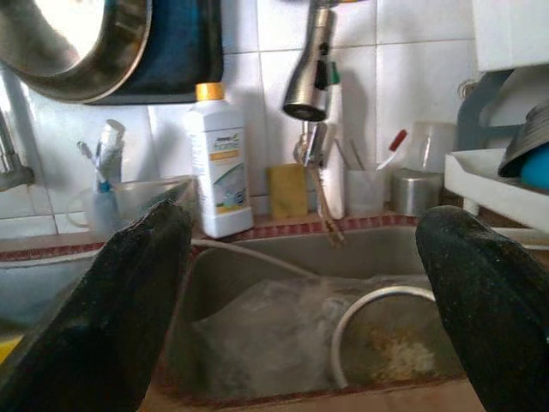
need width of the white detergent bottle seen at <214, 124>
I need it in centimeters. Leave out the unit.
8.0

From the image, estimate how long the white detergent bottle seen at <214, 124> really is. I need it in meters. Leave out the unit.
0.225

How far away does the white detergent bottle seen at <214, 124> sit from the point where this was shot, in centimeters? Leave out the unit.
49.1

